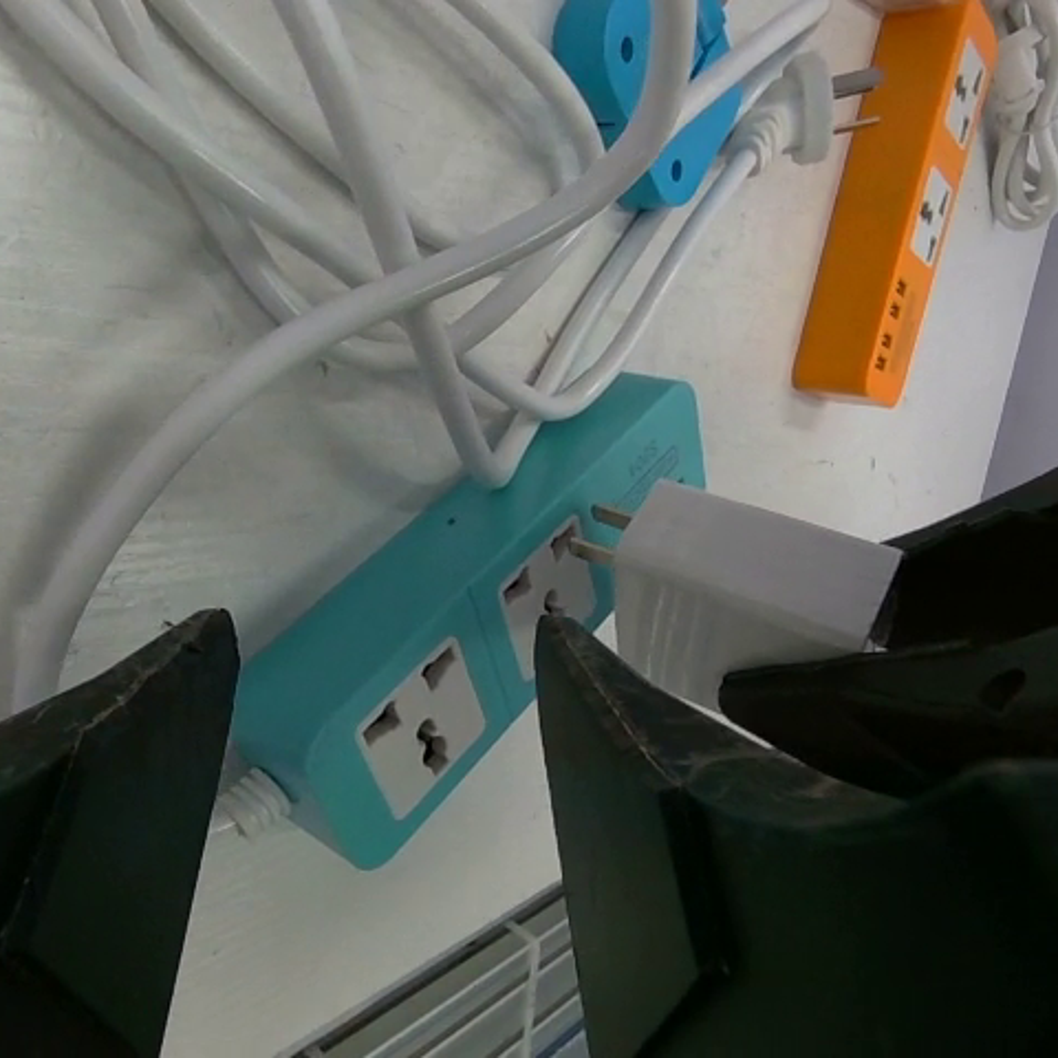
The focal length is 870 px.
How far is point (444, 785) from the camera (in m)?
0.21
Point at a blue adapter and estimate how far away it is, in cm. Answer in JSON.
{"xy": [598, 34], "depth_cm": 21.1}
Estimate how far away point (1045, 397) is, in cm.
66.9
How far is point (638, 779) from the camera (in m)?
0.08
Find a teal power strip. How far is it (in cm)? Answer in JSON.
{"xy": [389, 693], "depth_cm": 18.9}
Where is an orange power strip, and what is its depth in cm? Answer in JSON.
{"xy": [937, 54], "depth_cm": 33.6}
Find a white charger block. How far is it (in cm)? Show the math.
Pixel: (730, 585)
Edges: (616, 573), (865, 647)
Span in the image = sqrt((865 - 616)^2 + (647 - 573)^2) = 260 px
Real span ≈ 5.3 cm
Distance from the camera = focal length * real span / span in the image = 870 * 5.3 / 260 = 17.7 cm
